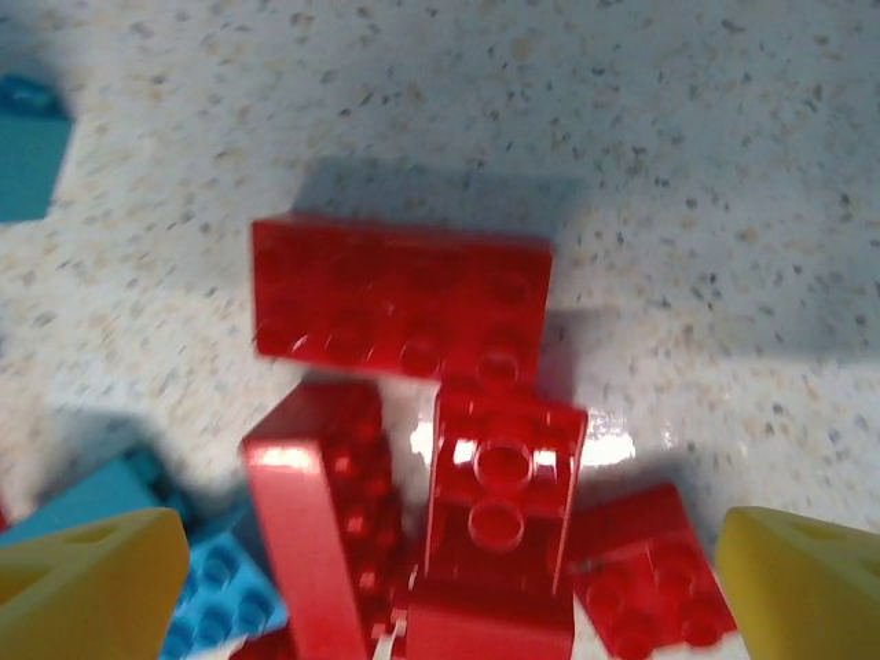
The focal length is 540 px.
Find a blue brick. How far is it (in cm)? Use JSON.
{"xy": [35, 127], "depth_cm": 12.5}
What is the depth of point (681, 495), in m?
0.136
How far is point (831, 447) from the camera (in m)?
0.125
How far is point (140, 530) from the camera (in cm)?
8.1
